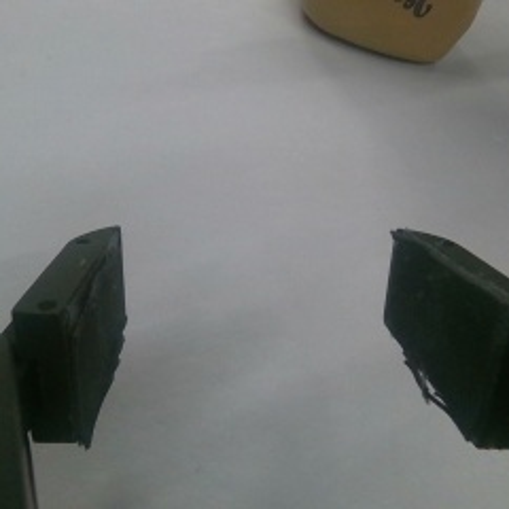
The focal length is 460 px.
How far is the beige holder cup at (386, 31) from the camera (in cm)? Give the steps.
Actual size ≈ 6.3 cm
Opposite edges: (323, 31), (465, 31)
Size in the image = 465 - 323 = 142 px
Depth = focal length × actual size / size in the image = 460 × 6.3 / 142 = 20.4 cm
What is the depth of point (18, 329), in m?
0.07
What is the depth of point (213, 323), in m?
0.13
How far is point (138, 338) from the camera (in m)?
0.12
